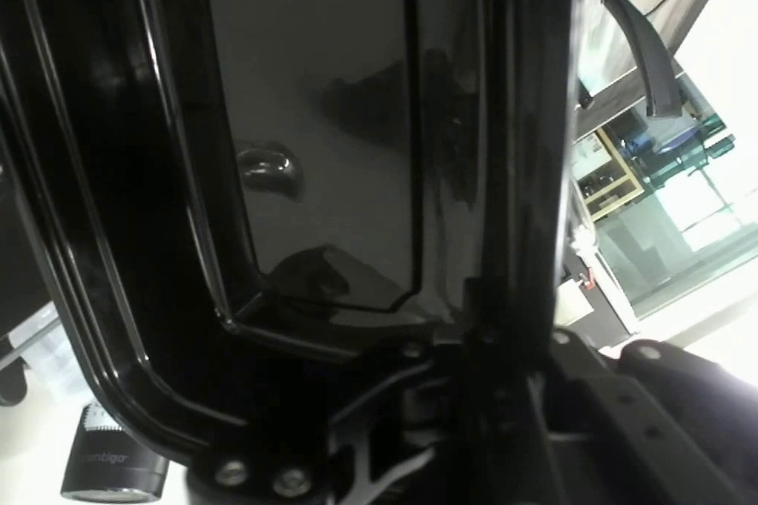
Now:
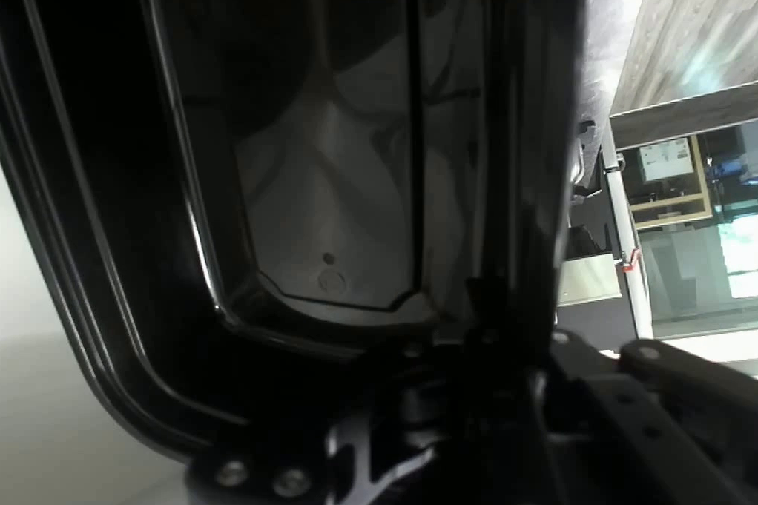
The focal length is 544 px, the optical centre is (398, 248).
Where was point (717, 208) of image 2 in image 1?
[646, 180]
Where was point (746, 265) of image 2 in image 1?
[693, 217]
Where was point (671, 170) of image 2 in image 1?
[593, 164]
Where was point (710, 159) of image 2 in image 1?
[622, 140]
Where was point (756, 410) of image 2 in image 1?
on the gripper
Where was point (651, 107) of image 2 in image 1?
hidden
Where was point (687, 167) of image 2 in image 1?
[606, 157]
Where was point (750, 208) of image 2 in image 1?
[673, 170]
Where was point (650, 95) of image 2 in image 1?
hidden
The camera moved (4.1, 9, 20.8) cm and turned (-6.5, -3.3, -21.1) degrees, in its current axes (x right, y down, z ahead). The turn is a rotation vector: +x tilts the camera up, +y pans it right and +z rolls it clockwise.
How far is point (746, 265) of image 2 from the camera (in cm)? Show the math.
In image 1: (693, 217)
Lens distortion: small
With the camera's turn undone = (693, 217) rotated by (6.5, 3.3, 21.1) degrees = (737, 273)
Parallax in x = 737 - 746 = -9 px, too small to triangulate
Estimated depth ≈ 460.9 cm
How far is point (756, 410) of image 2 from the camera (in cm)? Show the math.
In image 1: it moves with the camera, so can't triangulate
Estimated depth ≈ 10.2 cm
